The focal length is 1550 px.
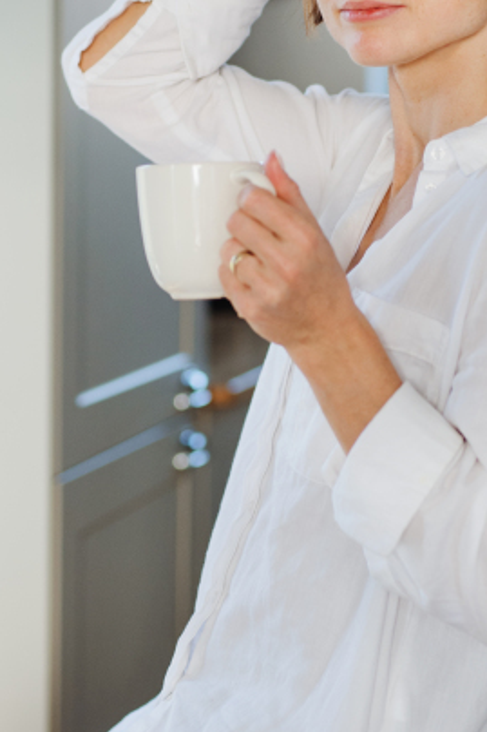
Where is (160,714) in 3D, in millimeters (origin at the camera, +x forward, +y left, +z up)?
(1224, 65, -270)

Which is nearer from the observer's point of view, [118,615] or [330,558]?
[330,558]

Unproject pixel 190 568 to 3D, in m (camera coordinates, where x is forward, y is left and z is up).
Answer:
(2.26, 0.08, -0.29)

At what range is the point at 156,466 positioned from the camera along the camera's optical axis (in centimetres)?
209

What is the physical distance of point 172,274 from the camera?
996mm

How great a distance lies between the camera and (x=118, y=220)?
75.5 inches

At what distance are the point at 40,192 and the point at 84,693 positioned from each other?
0.61m

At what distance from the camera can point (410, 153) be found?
126 cm

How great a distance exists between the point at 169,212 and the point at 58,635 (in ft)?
3.07

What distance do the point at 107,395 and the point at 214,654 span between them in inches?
28.3

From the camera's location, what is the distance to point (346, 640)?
1.15m

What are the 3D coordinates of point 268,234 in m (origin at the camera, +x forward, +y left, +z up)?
(0.94, -0.02, 0.08)

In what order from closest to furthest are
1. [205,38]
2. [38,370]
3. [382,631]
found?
[382,631]
[205,38]
[38,370]

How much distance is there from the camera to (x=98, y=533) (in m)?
1.91

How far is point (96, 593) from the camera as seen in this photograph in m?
1.91

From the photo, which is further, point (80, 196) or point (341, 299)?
point (80, 196)

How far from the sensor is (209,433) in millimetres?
2328

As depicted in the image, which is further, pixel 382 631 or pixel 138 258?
pixel 138 258

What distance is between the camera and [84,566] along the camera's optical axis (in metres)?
1.87

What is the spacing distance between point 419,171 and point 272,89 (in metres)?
0.27

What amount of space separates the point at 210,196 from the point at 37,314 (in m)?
0.80

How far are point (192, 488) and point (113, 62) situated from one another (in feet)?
3.22

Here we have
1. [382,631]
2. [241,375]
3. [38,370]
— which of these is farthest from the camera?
[241,375]
